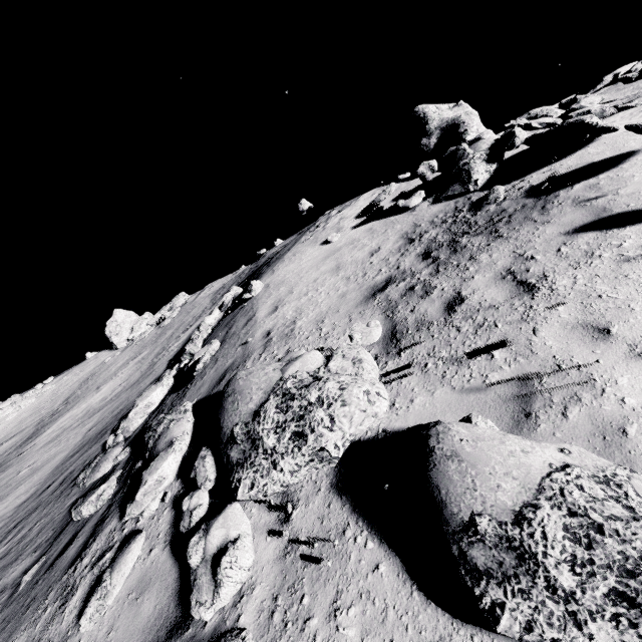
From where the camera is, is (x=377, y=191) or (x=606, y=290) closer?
(x=606, y=290)

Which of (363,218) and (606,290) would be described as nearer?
(606,290)

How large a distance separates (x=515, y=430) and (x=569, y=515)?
41.7 inches

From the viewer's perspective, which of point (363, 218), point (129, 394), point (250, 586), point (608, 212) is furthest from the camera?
point (129, 394)

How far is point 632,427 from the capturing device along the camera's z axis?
2678 mm

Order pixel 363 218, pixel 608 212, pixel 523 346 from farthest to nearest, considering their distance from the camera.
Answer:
pixel 363 218, pixel 608 212, pixel 523 346

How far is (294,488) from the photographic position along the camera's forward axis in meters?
4.01

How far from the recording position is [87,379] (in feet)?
83.6

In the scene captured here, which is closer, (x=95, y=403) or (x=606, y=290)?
(x=606, y=290)

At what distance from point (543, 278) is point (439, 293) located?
1.58 metres

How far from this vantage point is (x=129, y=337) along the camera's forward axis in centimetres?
2797

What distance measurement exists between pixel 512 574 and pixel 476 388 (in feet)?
6.45

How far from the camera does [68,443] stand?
13805mm

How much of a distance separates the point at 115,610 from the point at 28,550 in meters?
5.15

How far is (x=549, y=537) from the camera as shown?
2.13 meters

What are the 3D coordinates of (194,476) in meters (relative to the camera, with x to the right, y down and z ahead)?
(-1.87, 2.30, 4.74)

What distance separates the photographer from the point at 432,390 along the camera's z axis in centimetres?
414

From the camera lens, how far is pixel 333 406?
3.58 metres

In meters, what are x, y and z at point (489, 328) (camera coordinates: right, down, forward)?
(2.36, 0.11, 4.51)

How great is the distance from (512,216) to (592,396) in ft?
17.0

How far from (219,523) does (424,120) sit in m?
15.8

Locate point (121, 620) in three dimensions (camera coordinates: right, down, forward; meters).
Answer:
(-2.39, 3.60, 3.86)

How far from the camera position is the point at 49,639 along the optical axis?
166 inches
